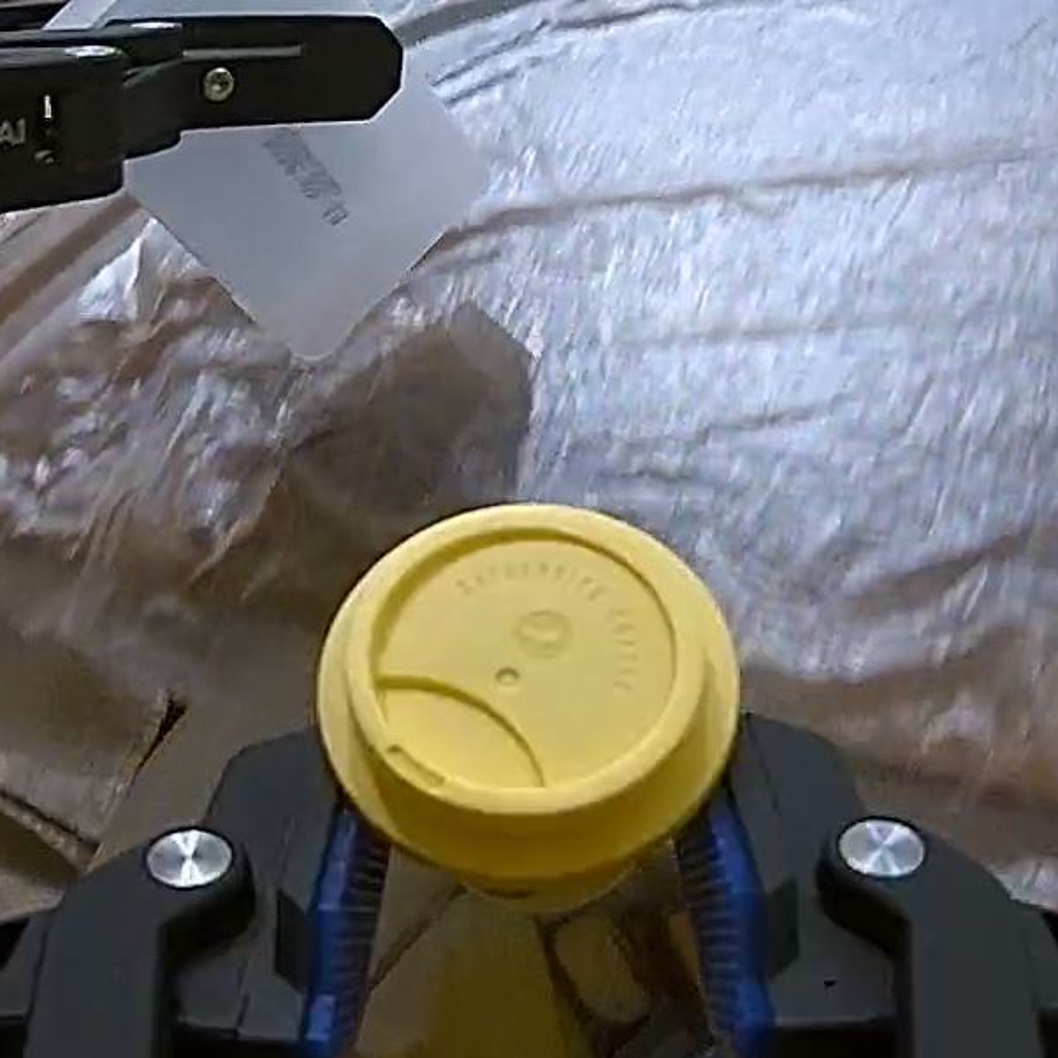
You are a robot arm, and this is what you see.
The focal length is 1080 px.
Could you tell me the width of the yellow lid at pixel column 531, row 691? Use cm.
3.3cm
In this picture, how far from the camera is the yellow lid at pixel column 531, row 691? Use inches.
3.3in
